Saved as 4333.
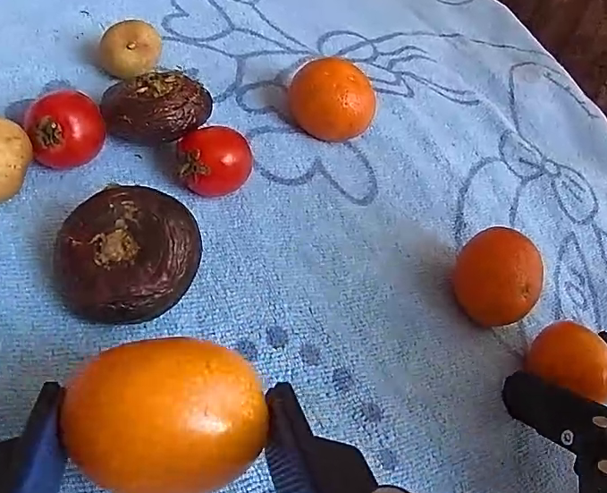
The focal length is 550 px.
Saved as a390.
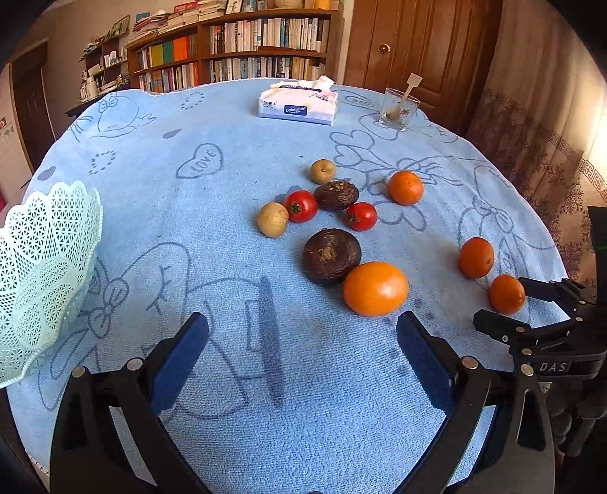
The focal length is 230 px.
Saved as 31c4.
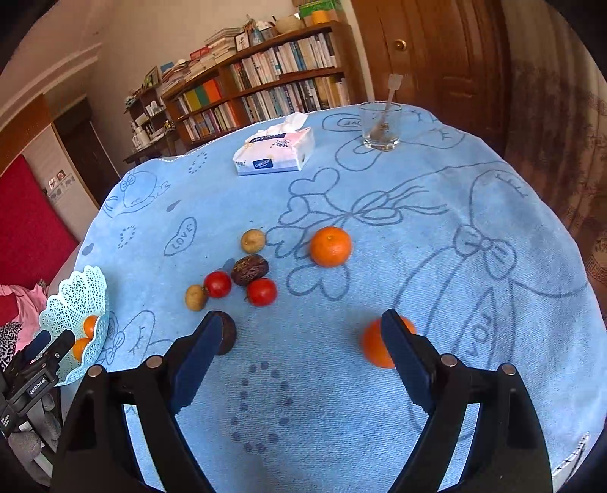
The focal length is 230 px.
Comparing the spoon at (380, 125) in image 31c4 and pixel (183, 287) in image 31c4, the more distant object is the spoon at (380, 125) in image 31c4.
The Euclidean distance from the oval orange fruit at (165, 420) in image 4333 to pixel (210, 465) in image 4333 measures 13 mm.
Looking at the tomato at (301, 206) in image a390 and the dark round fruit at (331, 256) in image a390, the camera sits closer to the dark round fruit.
